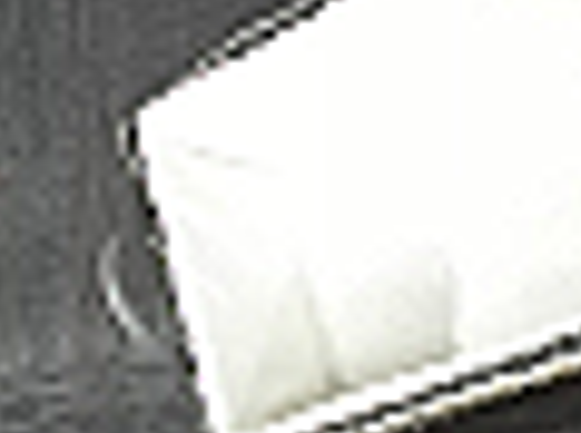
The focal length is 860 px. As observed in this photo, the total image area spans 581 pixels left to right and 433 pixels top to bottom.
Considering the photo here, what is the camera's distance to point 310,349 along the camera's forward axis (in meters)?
0.73

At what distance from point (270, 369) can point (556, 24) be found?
34.6cm

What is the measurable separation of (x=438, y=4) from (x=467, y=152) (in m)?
0.13

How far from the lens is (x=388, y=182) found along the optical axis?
0.73 metres

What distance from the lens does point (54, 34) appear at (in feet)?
3.40

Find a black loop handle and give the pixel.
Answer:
(132, 300)

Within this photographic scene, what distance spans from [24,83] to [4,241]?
18.2 centimetres

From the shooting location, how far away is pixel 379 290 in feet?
2.36

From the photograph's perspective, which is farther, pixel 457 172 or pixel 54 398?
pixel 54 398

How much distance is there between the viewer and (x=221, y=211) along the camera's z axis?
704 mm

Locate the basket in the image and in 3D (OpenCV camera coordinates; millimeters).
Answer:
[448,162], at (130, -44, 697)

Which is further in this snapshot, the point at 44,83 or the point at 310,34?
the point at 44,83

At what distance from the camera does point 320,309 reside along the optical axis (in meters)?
0.75

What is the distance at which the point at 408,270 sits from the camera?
706 mm

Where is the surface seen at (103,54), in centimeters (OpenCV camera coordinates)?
(-19.5, -17.4, 98.6)

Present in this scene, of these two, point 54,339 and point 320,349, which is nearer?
point 320,349

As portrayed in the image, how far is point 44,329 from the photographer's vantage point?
0.99m

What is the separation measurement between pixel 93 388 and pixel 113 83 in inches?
12.71

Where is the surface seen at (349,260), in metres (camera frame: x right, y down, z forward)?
(0.052, 0.038, 0.740)
